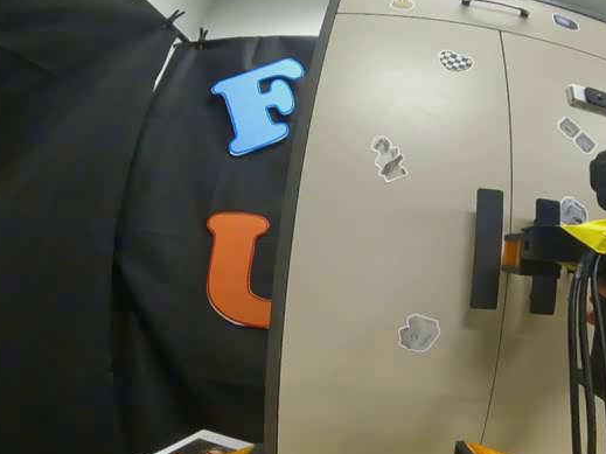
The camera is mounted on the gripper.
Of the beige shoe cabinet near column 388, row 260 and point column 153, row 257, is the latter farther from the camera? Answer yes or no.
Yes
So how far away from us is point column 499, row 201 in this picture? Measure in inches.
About 14.0 in.
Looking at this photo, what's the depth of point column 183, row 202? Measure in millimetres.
It's 937 mm away.
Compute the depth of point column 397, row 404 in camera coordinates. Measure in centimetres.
36.4 cm from the camera.
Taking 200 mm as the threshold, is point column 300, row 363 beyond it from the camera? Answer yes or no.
Yes
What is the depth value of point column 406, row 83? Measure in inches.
The depth is 17.2 in.
